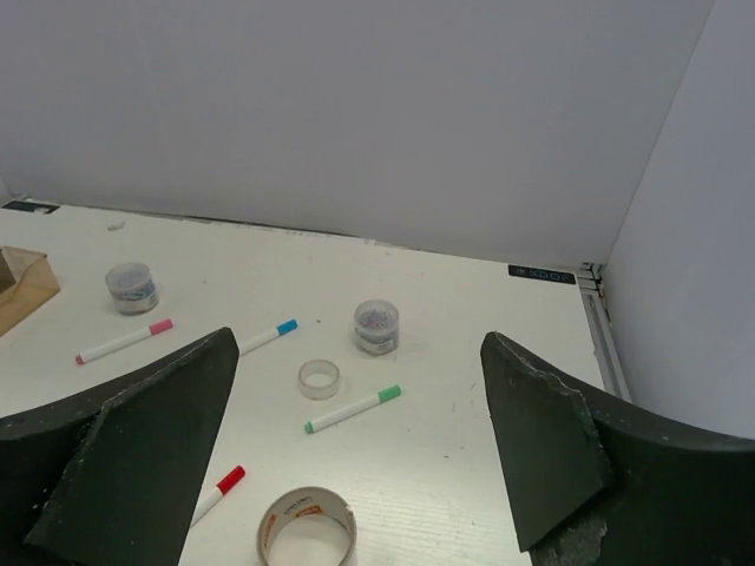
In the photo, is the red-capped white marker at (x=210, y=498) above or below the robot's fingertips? below
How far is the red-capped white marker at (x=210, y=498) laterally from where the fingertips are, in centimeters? left by 15.8 centimeters
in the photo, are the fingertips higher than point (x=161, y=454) yes
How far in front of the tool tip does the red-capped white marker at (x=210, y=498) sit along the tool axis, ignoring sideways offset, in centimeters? 4.3 centimeters
